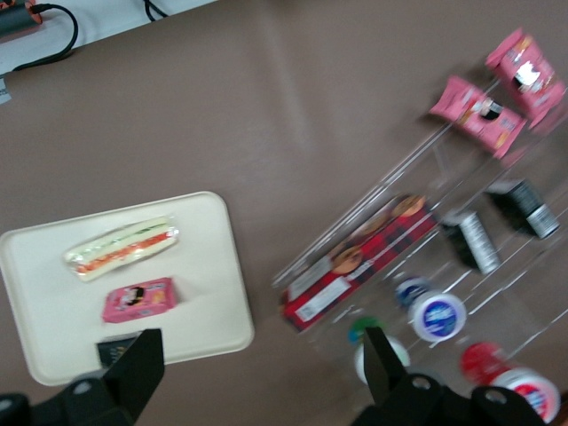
Q: Would you say the end effector should go up or down, in its camera view, to point directly at the pink snack packet at column 464, row 106?
A: Up.
Q: find the forward offset of the pink snack packet at column 464, row 106 from the fingertips along the approach axis
A: 33.3cm.
Q: Determine the left-right offset of the pink snack packet at column 464, row 106 from the fingertips.
A: Right 24.9cm.
